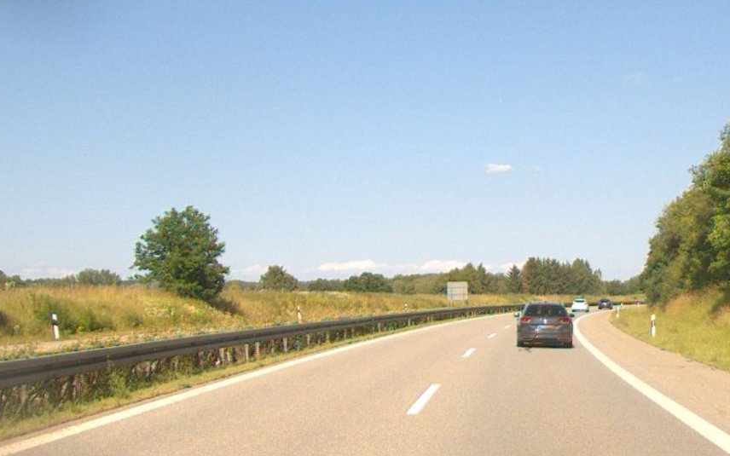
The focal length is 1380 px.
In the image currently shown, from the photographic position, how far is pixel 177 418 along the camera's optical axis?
17.6 m

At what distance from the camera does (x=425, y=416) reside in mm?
17644

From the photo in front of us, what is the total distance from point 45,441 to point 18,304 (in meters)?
56.0

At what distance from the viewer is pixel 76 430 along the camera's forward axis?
52.6 ft

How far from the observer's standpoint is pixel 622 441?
47.7 ft

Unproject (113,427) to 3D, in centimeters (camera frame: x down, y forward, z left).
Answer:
(221, 1636, 290)

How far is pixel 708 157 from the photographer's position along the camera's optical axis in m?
75.8

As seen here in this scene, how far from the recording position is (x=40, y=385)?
19078 mm

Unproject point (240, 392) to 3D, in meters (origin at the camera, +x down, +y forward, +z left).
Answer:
(2.47, 21.89, 1.93)

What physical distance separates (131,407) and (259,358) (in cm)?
1247

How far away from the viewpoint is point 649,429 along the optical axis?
15883 millimetres

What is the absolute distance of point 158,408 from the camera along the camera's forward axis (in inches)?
739

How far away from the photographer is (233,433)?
15.6m

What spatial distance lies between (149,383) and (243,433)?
7436 mm

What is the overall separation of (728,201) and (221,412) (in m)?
49.9

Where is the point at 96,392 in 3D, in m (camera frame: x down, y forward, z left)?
(2.45, 21.96, 4.14)
